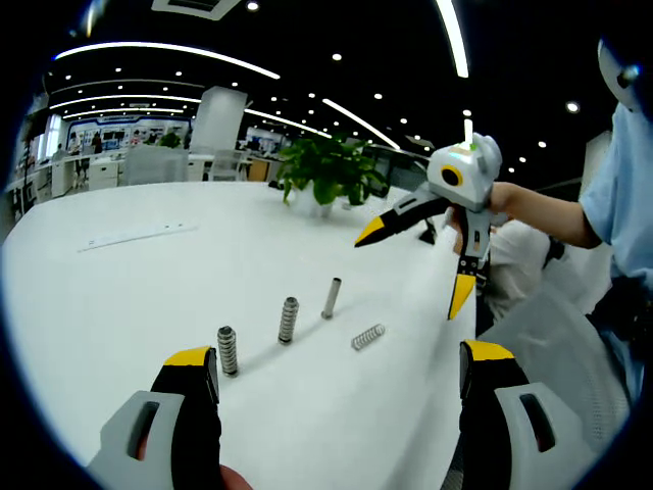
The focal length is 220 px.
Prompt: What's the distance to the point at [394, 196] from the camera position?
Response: 1.473 meters.

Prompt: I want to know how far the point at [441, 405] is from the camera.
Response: 0.169 meters.

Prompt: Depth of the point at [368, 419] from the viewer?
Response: 0.151 meters.

